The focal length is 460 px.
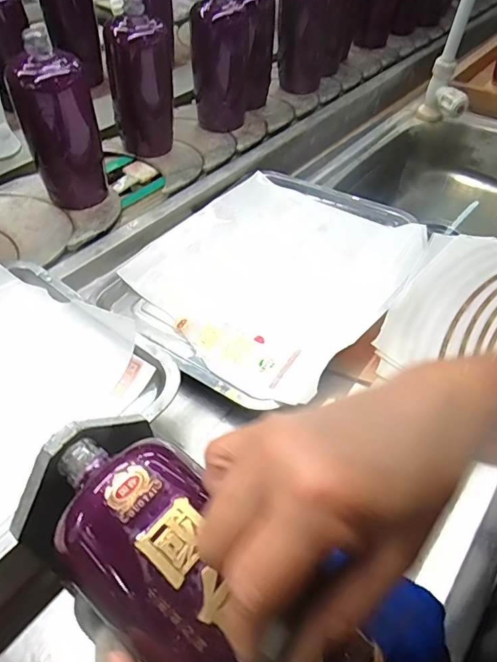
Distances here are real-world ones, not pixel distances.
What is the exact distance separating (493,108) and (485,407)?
0.87 metres

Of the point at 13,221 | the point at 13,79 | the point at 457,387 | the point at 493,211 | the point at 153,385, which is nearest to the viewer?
the point at 457,387

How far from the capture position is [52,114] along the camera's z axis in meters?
0.52

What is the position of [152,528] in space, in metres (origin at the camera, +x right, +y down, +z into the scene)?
(-0.044, 0.091, 0.212)

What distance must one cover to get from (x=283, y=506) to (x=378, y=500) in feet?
0.10

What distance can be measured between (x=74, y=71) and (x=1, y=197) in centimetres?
20.2

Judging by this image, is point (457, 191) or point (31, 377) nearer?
point (31, 377)

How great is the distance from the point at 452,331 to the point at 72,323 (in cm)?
36.8

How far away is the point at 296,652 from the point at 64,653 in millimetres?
212

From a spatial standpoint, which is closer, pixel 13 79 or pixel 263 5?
pixel 13 79

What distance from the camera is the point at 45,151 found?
547mm

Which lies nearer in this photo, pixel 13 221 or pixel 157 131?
pixel 13 221

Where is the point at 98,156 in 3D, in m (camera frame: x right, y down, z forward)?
(-0.192, -0.224, 0.590)

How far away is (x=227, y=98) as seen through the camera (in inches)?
28.73

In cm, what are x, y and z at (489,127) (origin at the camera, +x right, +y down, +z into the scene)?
(44.6, -37.7, 85.0)

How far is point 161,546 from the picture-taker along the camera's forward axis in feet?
0.68

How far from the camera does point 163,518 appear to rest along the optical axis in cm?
21.5

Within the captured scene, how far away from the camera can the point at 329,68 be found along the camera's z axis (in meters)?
0.92

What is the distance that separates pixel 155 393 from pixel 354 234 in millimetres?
347

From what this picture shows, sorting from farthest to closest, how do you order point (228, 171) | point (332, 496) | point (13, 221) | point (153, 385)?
point (228, 171) → point (13, 221) → point (153, 385) → point (332, 496)

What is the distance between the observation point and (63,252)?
53.9cm

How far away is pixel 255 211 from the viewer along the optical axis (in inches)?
24.86

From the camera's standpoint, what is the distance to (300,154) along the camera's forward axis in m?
0.76
